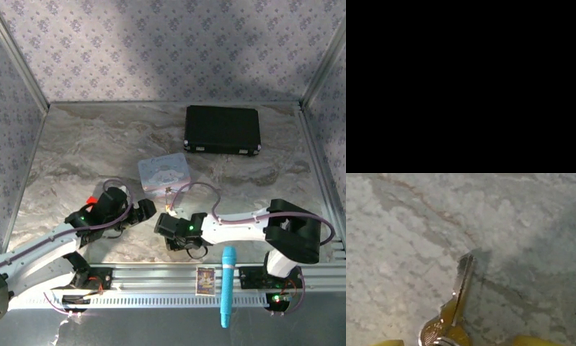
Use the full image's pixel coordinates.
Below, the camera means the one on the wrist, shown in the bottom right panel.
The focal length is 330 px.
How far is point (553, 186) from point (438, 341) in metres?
0.054

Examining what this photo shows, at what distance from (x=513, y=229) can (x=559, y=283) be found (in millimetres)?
19

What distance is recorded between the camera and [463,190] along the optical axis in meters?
0.087

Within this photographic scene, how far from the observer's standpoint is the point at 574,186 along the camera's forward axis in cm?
8.2

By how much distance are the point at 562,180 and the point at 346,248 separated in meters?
0.065

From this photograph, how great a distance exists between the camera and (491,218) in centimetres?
8.7

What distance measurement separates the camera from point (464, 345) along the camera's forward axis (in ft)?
0.311

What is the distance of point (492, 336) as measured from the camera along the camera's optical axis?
0.096 m

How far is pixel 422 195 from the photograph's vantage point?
0.089 metres

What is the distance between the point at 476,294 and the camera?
0.094 meters

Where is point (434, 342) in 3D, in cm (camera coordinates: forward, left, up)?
(9.6, 0.8, -2.4)

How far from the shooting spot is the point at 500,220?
8.7 cm

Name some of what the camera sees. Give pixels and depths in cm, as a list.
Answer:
- key [455, 315]: 9.5 cm

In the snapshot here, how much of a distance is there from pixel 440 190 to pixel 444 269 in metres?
0.022

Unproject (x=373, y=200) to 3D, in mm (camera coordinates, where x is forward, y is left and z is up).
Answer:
(92, 25, 17)
